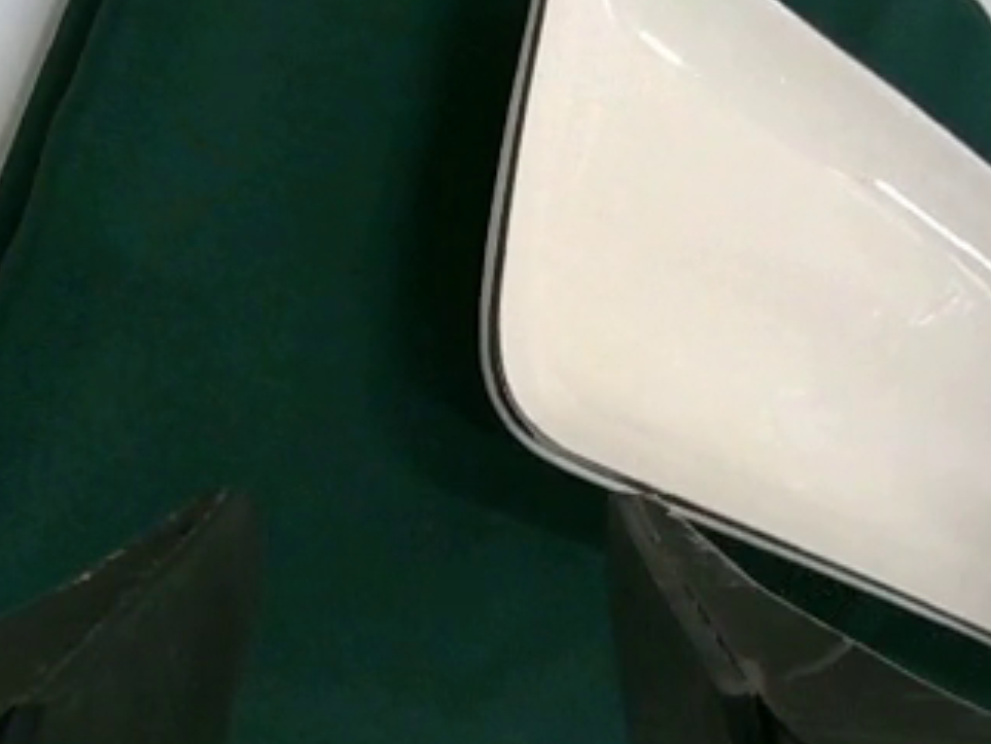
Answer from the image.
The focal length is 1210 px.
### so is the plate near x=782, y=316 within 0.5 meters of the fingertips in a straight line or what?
Yes.

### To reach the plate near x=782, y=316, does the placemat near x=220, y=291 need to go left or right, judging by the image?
Right.

